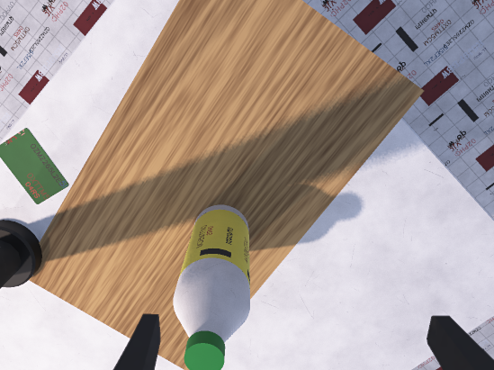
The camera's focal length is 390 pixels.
How far away does the bottle sit from the point where this was shot? (Unit: inches) Digits only. 12.9
Please estimate how far point (227, 281) lies ahead of the gripper tips along its pointing axis. (Unit: inches) Digits only. 7.8
how far is the bottle off the gripper centerline, left or right? (Unit: inches) 1.2 left
Along the direction of approach, how far does point (161, 94) lie ahead of the tips? (Unit: inches) Digits only. 14.3
Quick one: lateral offset from the jaws to point (227, 281)? (Unit: inches) 0.7 left
gripper axis vs point (161, 94): inside 2 inches? no
